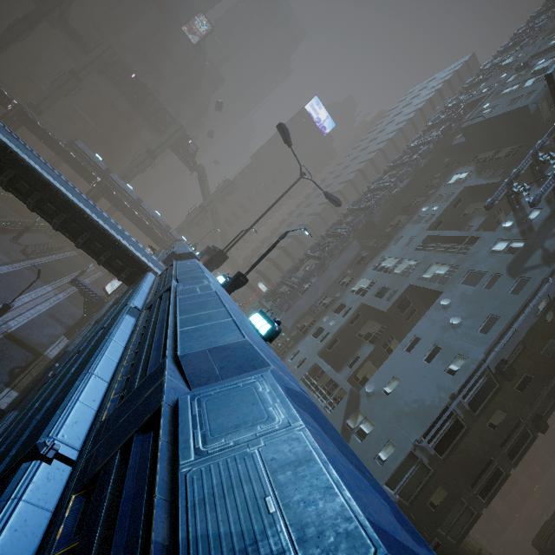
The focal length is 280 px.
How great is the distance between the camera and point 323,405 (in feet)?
67.1

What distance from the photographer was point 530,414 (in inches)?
649

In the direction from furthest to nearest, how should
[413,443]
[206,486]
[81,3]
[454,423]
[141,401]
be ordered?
[81,3] → [454,423] → [413,443] → [141,401] → [206,486]

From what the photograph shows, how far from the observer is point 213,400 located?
8.42 feet

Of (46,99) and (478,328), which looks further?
(46,99)

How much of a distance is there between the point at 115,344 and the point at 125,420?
333 centimetres

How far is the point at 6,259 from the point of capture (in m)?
29.1

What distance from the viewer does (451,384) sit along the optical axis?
14586mm

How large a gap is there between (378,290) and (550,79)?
18261 mm

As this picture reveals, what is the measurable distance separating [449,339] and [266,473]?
59.2 ft

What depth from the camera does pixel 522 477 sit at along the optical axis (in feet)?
158

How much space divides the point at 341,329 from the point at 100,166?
143 ft

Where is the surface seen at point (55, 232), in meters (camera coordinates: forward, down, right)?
(43.09, -6.94, -34.41)

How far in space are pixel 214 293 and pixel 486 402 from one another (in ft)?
56.6

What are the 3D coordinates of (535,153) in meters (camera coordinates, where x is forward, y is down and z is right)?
(19.36, -8.62, 18.00)

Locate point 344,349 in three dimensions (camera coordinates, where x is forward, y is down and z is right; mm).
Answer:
(23906, 6163, 5790)

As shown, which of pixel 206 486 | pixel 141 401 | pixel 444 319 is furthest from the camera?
pixel 444 319

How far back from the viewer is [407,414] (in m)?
15.0

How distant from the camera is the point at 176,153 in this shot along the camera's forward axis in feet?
197

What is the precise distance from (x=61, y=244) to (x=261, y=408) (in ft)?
172

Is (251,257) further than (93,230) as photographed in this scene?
Yes

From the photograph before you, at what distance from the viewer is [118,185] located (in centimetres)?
4406
